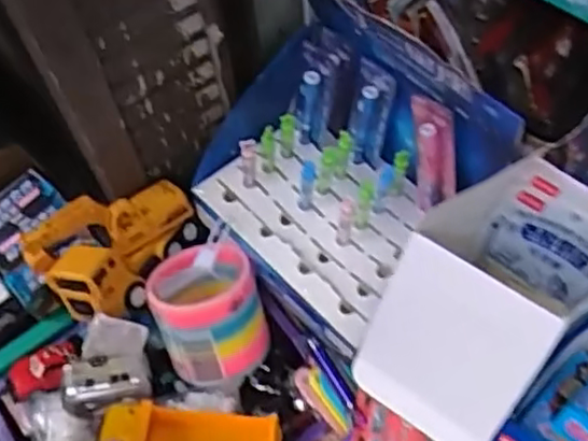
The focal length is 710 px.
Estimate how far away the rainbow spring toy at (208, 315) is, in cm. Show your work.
Edge pixels: (189, 248), (228, 389)
Physical span ≈ 12.7 cm
Span in pixels = sqrt((228 - 189)^2 + (389 - 248)^2) = 146 px
Distance from the camera = focal length * physical span / span in pixels = 710 * 12.7 / 146 = 61.8 cm
